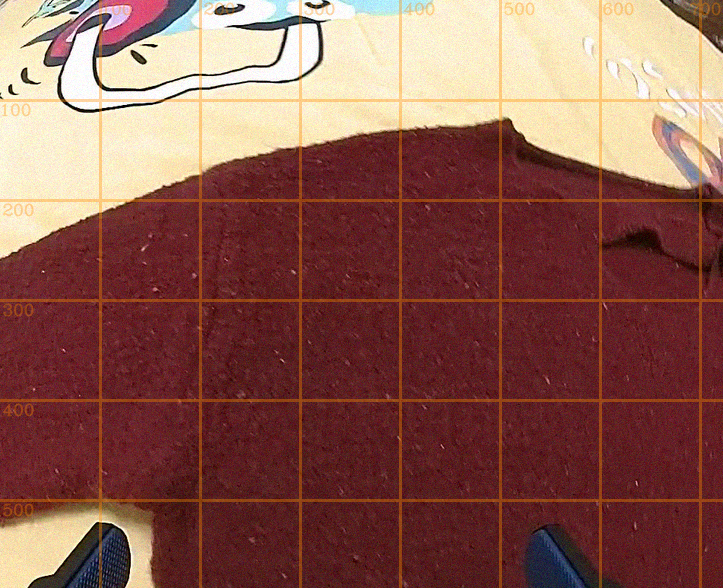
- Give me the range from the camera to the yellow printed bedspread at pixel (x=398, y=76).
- 33.5cm
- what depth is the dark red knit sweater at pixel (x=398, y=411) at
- 18.6cm
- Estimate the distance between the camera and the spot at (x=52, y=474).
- 15.4cm
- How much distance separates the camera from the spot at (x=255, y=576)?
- 14.7cm
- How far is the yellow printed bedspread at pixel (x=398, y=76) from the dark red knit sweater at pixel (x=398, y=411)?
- 26.4cm
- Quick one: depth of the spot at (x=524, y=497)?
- 17.0cm
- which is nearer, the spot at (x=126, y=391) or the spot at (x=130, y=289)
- the spot at (x=126, y=391)
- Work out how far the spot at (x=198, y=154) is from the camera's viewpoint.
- 27.6cm
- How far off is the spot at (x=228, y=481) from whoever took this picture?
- 16.1cm
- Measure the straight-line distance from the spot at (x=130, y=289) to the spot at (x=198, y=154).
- 11.2cm
